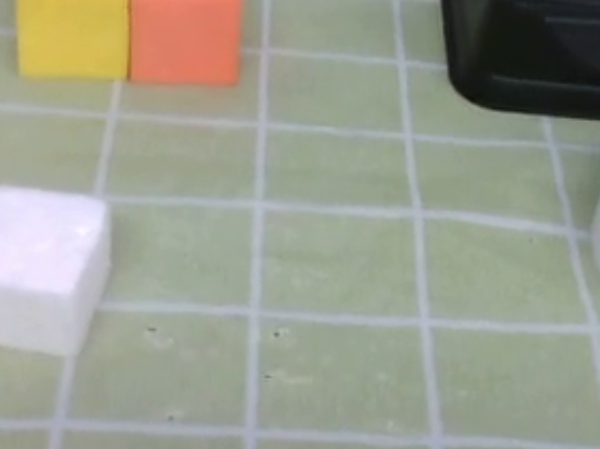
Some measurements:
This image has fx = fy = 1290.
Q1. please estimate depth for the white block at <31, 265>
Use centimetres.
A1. 35

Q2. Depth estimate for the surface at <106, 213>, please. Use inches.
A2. 15

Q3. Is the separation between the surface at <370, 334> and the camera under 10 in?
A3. nope

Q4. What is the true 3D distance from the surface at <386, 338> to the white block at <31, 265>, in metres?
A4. 0.10

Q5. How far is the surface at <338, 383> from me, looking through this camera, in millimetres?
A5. 366

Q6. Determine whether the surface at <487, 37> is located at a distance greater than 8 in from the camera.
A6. yep

